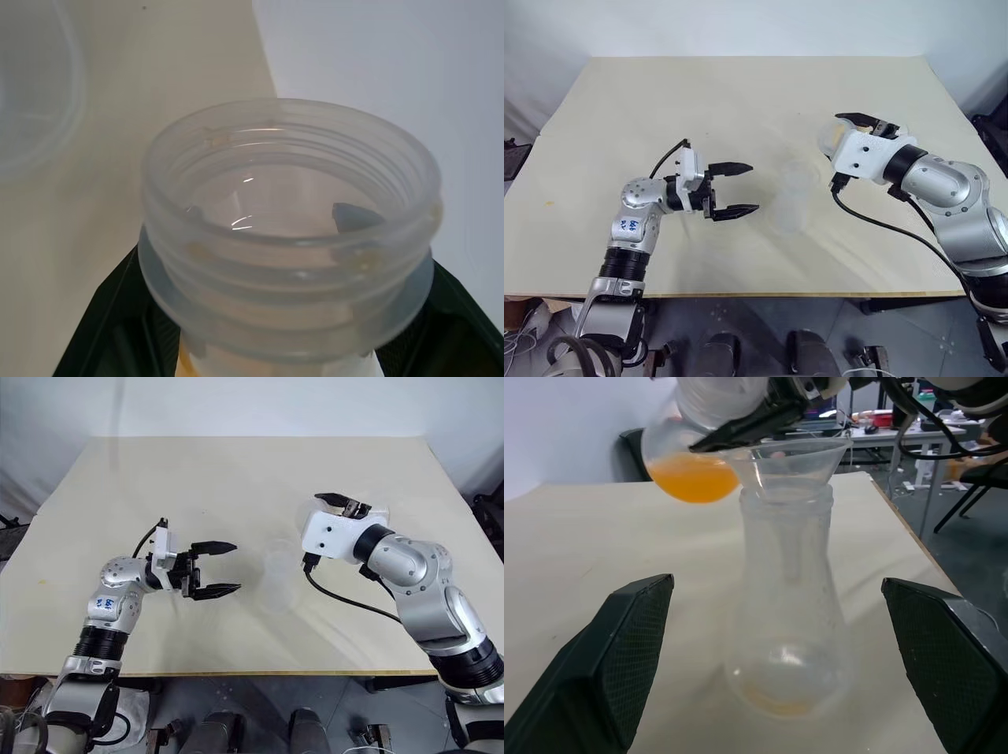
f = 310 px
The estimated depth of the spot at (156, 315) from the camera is 2.4 inches.
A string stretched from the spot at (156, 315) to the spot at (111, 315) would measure 0.3 inches.
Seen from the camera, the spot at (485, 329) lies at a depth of 2.2 inches.
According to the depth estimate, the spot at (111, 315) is 2.3 inches from the camera.
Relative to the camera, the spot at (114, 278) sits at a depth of 2.5 inches.
